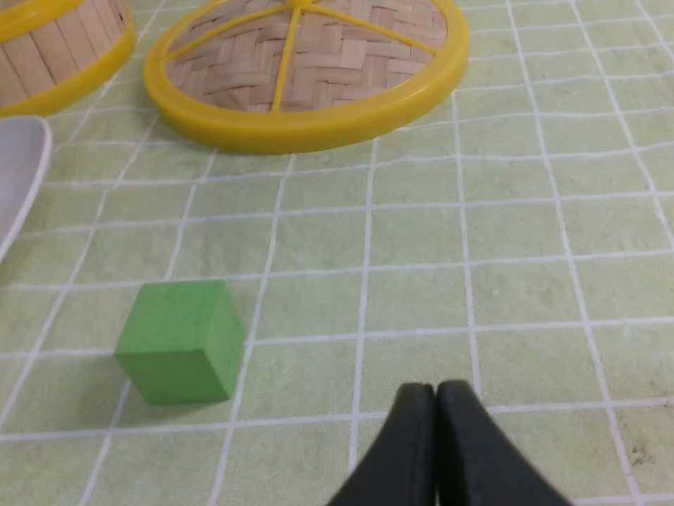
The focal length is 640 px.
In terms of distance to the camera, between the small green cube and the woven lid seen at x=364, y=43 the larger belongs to the woven lid.
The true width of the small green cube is 50 millimeters.
